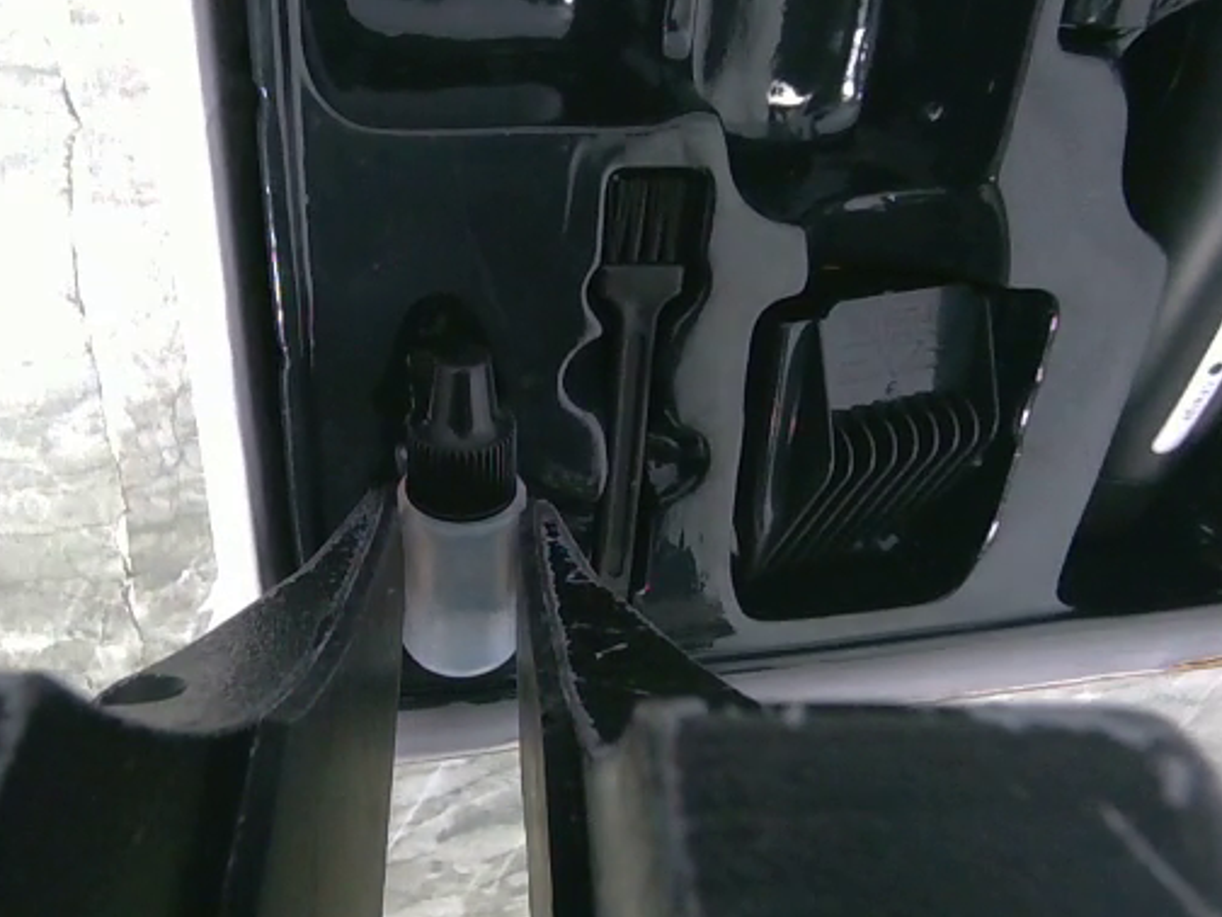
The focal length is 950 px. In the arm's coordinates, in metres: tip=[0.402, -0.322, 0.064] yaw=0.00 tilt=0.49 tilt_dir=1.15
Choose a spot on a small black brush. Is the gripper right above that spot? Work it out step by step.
Small black brush: at (641, 275)
Spot straight below the gripper: (468, 516)
Gap right in the picture ≈ 0.025 m
Gap up in the picture ≈ 0.039 m
Picture right, in the arm's axes = (cos(yaw), sin(yaw)) = (cos(0.00), sin(0.00)) = (1.000, 0.000)
Picture up, in the arm's axes = (-sin(yaw), cos(yaw)) = (0.000, 1.000)
Move = gap right × picture right + gap up × picture up = 0.025 × (1.000, 0.000) + 0.039 × (0.000, 1.000) = (0.025, 0.039) m
Goal = tip + move = (0.402, -0.322) + (0.025, 0.039) = (0.427, -0.283) m
Length of the move = √(0.025² + 0.039²) = 0.046 m
Lined up (within 0.02 m)? 0.046 ≥ 0.02, so no
